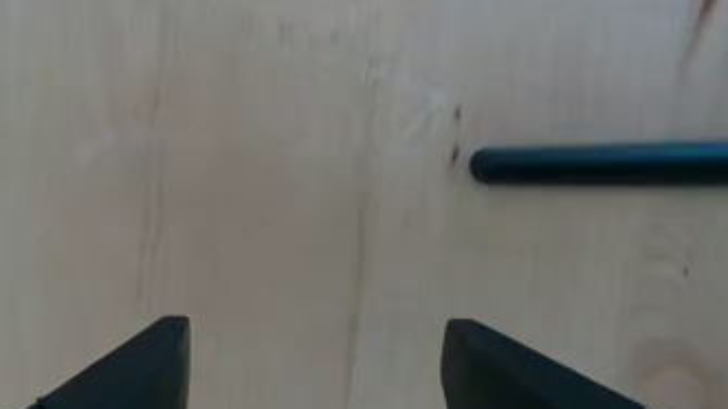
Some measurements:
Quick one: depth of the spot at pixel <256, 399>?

15 centimeters.

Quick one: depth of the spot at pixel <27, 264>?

15 centimeters.

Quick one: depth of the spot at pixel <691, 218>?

13 centimeters.

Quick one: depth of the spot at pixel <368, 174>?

14 centimeters.

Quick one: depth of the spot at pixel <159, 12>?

14 centimeters.

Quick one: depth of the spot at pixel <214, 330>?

15 centimeters.

